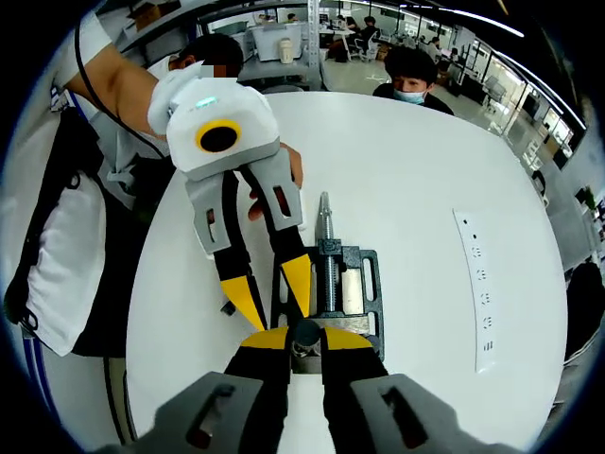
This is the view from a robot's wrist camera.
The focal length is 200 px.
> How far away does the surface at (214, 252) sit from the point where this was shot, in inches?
About 5 in.
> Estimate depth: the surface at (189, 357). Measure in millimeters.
About 199 mm.
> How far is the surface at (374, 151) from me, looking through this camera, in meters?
About 0.37 m.
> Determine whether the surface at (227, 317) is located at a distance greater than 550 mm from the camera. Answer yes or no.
No.
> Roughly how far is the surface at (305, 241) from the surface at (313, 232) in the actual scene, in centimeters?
About 2 cm.
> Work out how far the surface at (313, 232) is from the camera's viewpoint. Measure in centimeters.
About 28 cm.
